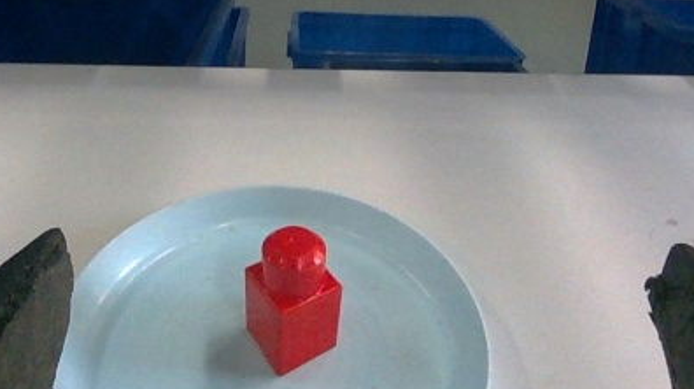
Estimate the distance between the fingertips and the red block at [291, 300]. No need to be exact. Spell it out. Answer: Nineteen centimetres
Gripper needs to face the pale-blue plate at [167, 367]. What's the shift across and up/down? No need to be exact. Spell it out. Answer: Left: seven centimetres; down: seventeen centimetres
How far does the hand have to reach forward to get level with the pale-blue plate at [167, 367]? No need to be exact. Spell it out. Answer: Twelve centimetres
